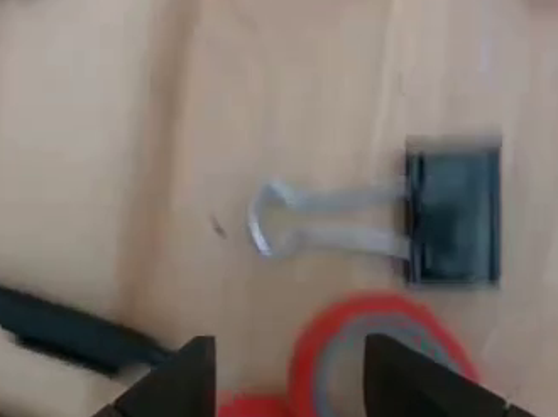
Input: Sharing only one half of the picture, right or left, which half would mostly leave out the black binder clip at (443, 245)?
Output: Left
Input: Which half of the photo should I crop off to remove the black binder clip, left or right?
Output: Right
